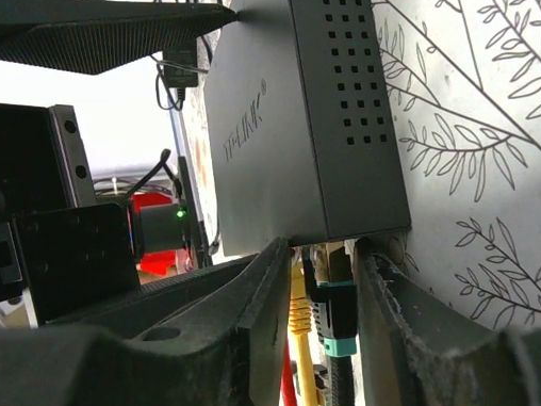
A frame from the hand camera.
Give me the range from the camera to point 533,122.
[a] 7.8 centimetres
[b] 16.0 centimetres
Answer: [a] 7.8 centimetres
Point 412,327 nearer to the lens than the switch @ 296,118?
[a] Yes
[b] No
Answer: [a] Yes
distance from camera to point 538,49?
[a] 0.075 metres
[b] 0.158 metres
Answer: [a] 0.075 metres
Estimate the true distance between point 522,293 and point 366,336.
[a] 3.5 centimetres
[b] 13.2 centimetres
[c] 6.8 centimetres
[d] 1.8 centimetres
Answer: [a] 3.5 centimetres
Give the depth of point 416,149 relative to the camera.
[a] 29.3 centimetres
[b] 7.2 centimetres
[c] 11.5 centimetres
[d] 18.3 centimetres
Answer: [c] 11.5 centimetres
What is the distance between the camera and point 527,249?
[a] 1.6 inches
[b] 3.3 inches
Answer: [b] 3.3 inches
